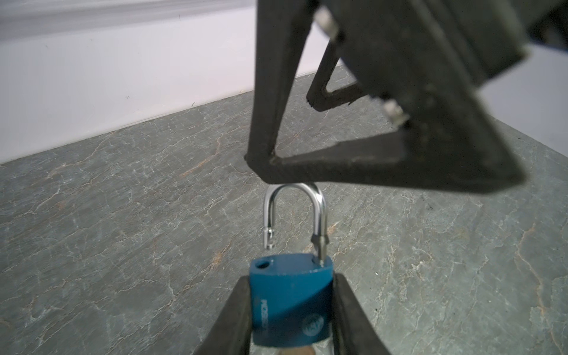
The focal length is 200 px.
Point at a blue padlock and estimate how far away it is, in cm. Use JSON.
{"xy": [290, 280], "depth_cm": 8.2}
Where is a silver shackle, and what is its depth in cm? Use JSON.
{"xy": [320, 239], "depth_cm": 8.9}
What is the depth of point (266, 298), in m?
0.083
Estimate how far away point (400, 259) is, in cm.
28.2
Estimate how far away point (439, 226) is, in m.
0.314
